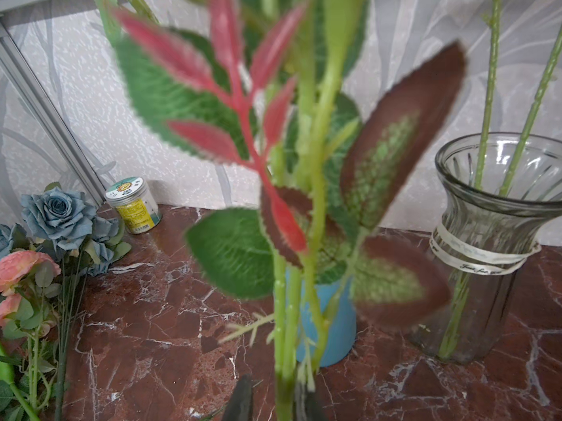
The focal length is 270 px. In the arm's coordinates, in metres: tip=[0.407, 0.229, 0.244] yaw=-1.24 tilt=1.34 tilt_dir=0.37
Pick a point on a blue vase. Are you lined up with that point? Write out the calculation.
Blue vase: pixel (342, 333)
Going straight down, the gripper lands at: (273, 386)
Error right in the image ≈ 0.046 m
Error up in the image ≈ 0.118 m
Image right, in the arm's axes = (cos(yaw), sin(yaw)) = (cos(-1.24), sin(-1.24)) = (0.325, -0.946)
Image up, in the arm's axes = (-sin(yaw), cos(yaw)) = (0.946, 0.325)
Move = error right × image right + error up × image up = 0.046 × (0.325, -0.946) + 0.118 × (0.946, 0.325) = (0.127, -0.005) m
Goal = tip + move = (0.407, 0.229) + (0.127, -0.005) = (0.534, 0.224) m
Length of the move = √(0.127² + (-0.005)²) = 0.127 m
Lined up (within 0.02 m)? 0.127 ≥ 0.02, so no
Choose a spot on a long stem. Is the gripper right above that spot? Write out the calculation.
Long stem: pixel (513, 167)
Going straight down, the gripper lands at: (273, 386)
Error right in the image ≈ 0.198 m
Error up in the image ≈ 0.166 m
Image right, in the arm's axes = (cos(yaw), sin(yaw)) = (cos(-1.24), sin(-1.24)) = (0.325, -0.946)
Image up, in the arm's axes = (-sin(yaw), cos(yaw)) = (0.946, 0.325)
Move = error right × image right + error up × image up = 0.198 × (0.325, -0.946) + 0.166 × (0.946, 0.325) = (0.221, -0.133) m
Goal = tip + move = (0.407, 0.229) + (0.221, -0.133) = (0.628, 0.096) m
Length of the move = √(0.221² + (-0.133)²) = 0.258 m
Lined up (within 0.02 m)? 0.258 ≥ 0.02, so no
